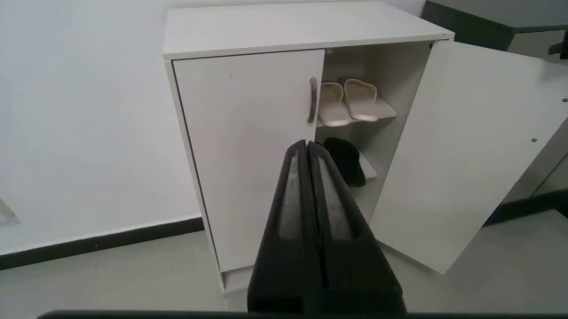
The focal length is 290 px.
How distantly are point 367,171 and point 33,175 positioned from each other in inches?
34.04

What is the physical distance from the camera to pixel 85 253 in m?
0.92

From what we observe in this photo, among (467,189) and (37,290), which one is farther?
(37,290)

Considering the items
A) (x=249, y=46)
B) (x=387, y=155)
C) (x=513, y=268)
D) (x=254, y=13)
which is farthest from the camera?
(x=513, y=268)

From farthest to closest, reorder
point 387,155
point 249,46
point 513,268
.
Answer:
point 513,268, point 387,155, point 249,46

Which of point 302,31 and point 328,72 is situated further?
point 328,72

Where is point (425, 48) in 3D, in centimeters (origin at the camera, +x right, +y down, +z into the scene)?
(26.7, -21.6, 53.4)

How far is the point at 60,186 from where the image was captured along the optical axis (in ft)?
2.49

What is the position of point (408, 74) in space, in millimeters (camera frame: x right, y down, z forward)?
(262, -186, 596)

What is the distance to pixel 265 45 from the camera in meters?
0.41

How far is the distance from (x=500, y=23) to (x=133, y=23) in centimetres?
71.4

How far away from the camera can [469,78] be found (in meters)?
0.50

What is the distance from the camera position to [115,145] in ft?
2.38

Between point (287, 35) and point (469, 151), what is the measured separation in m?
0.42

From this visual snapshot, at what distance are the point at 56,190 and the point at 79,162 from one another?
0.12 m

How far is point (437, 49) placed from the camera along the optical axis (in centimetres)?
50.3

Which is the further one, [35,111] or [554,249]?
[554,249]

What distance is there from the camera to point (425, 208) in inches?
27.38

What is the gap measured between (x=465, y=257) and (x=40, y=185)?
131.1 cm

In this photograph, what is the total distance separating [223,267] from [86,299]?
1.474 feet

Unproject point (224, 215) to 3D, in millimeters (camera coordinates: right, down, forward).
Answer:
(-123, 109, 612)

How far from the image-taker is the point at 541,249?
1029 millimetres

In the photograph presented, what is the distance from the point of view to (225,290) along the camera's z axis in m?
0.86
